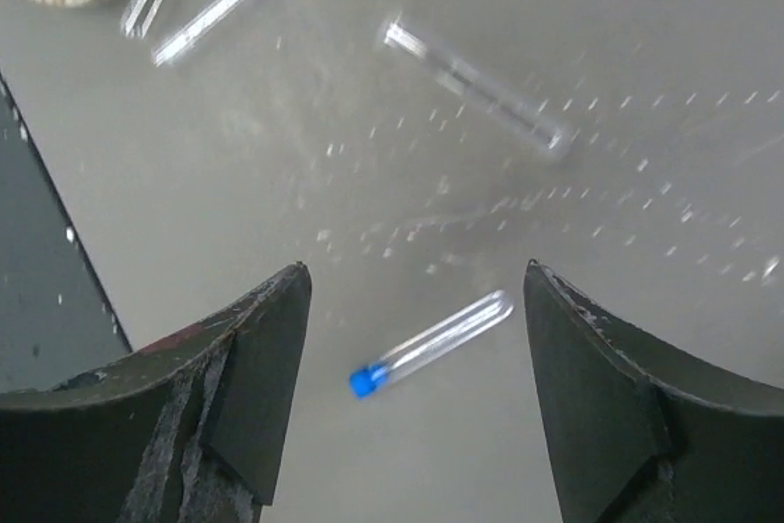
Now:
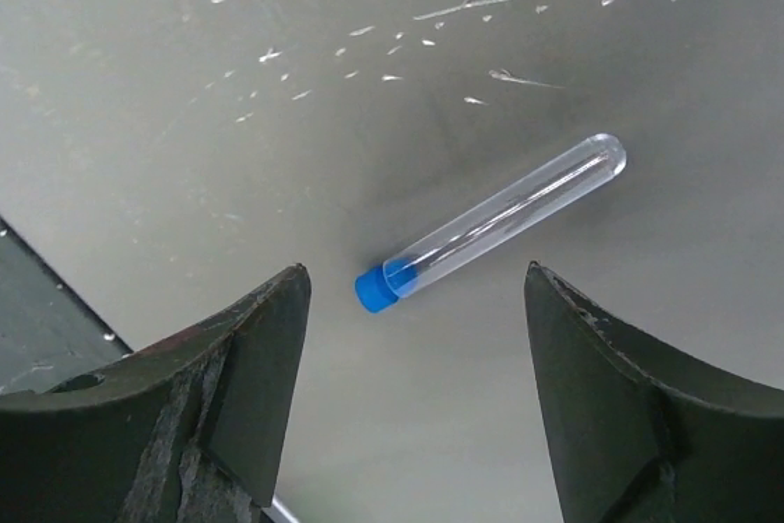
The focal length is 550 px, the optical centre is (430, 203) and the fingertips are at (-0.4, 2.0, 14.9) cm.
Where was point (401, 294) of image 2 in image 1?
[379, 384]
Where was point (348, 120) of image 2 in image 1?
[361, 275]
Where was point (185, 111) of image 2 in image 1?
[267, 260]
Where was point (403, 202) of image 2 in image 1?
[386, 326]
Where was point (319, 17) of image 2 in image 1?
[353, 218]
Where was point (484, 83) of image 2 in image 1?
[437, 261]
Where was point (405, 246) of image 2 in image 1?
[384, 355]
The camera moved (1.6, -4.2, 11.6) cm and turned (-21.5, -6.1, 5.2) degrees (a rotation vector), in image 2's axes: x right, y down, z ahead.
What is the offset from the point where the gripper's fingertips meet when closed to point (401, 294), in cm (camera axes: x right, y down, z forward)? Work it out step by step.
Same point in image 1: (379, 384)
Lens distortion: small
Without the rotation = (379, 384) rotated by (21.5, 6.1, -5.2) degrees = (446, 172)
Disparity in y = 172 - 294 = -122 px
Pixels from centre = 172 - 203 = -31 px
Depth = (focal length × move down - pixels from centre × move ahead) / disparity = (550 × (-4.2) - (-31) × 11.6) / (-122) = (-2310 - (-359.6)) / (-122) = -1950.4 / (-122) = 16.0 cm
Right of the camera = (x - centre x) × depth / focal length = (401 - 430) × 16.0 / 550 = -0.8 cm
Down from the camera = (y - centre y) × depth / focal length = (294 - 203) × 16.0 / 550 = 2.6 cm
Offset = (right, down, depth) - fingertips = (-0.8, 2.6, 16.0) - (-0.4, 2.0, 14.9) = (-0.4, 0.6, 1.1) cm
Would closing now pinch that exact spot? maybe
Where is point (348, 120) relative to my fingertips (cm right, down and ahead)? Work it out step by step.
Same point in image 1: (361, 275)
Lens distortion: small
Without the rotation = (361, 275) rotated by (21.5, 6.1, -5.2) degrees = (417, 69)
Disparity in x = 417 - 348 = 69 px
Pixels from centre = 417 - 430 = -13 px
Depth = (focal length × move right - pixels from centre × move ahead) / disparity = (550 × 1.6 - (-13) × 11.6) / 69 = (880 - (-150.8)) / 69 = 1030.8 / 69 = 14.9 cm
Right of the camera = (x - centre x) × depth / focal length = (348 - 430) × 14.9 / 550 = -2.2 cm
Down from the camera = (y - centre y) × depth / focal length = (120 - 203) × 14.9 / 550 = -2.2 cm
Offset = (right, down, depth) - fingertips = (-2.2, -2.2, 14.9) - (-0.4, 2.0, 14.9) = (-1.8, -4.2, 0.0) cm
Would closing now pinch that exact spot? no
